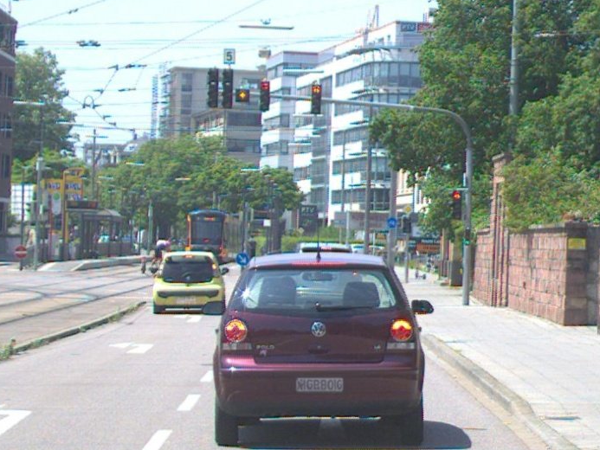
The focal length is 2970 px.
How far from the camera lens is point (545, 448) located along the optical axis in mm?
21884

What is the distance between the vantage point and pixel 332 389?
21660 millimetres

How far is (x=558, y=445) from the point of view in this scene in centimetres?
2235

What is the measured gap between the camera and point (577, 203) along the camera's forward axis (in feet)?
210

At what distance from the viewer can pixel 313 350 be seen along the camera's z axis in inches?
858

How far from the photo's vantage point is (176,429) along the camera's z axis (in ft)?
77.8

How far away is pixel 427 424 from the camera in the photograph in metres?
24.6

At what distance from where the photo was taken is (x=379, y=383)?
21.6 meters
